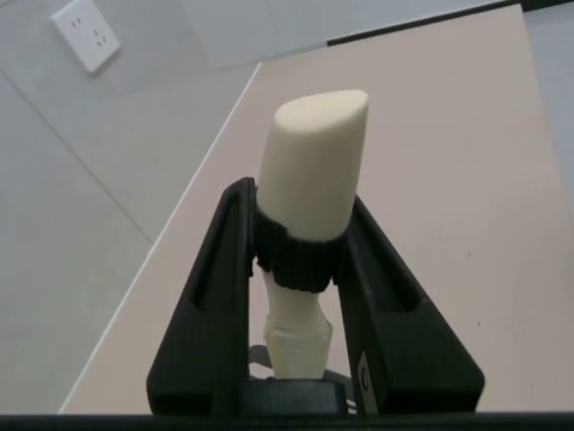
Camera distance of the spot at [172, 279]?
[A] 993 mm [B] 2405 mm [C] 1546 mm [D] 639 mm
D
Depth-wise, the spot at [301, 248] or the spot at [417, 135]: which comes first?
[A] the spot at [301, 248] [B] the spot at [417, 135]
A
How much farther off is the spot at [108, 83] than the spot at [378, 370]?
[A] 293 mm [B] 2466 mm [C] 596 mm [D] 1212 mm
C
